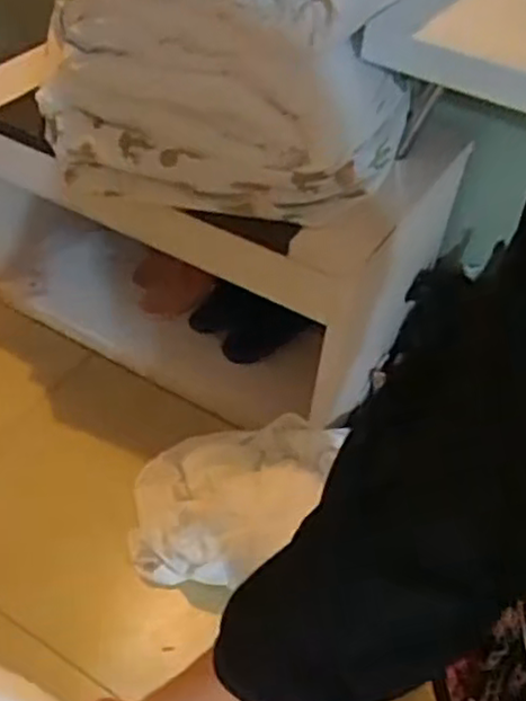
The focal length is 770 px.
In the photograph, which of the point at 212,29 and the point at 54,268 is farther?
the point at 54,268

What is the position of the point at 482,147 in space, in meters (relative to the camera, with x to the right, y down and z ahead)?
(0.408, -0.378, 1.499)

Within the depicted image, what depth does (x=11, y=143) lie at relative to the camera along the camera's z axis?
148.8cm

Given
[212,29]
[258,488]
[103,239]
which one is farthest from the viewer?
[103,239]

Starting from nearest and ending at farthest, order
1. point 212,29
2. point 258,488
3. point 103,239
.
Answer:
point 212,29, point 258,488, point 103,239

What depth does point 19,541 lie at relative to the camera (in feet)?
4.442

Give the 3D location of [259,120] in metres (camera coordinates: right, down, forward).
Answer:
(-0.009, -0.354, 1.214)

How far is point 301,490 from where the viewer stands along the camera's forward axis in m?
1.327

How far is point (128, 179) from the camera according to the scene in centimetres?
131.7

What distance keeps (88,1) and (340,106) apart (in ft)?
1.427

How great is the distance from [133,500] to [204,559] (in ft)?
0.760

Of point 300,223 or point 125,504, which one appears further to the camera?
point 125,504

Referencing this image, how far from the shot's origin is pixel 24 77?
1.515 meters

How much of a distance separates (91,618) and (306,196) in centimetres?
78.3

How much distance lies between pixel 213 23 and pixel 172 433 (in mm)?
774

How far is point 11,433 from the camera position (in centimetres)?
155.0

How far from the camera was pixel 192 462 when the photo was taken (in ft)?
4.769

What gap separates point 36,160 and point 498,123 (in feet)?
2.885

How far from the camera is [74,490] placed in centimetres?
145.7

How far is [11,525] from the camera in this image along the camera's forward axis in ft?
4.531

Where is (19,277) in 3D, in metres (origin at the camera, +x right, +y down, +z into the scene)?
(-0.568, -0.165, 1.756)

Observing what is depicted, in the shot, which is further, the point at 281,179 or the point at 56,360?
the point at 56,360

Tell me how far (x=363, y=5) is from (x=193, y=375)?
81.2cm
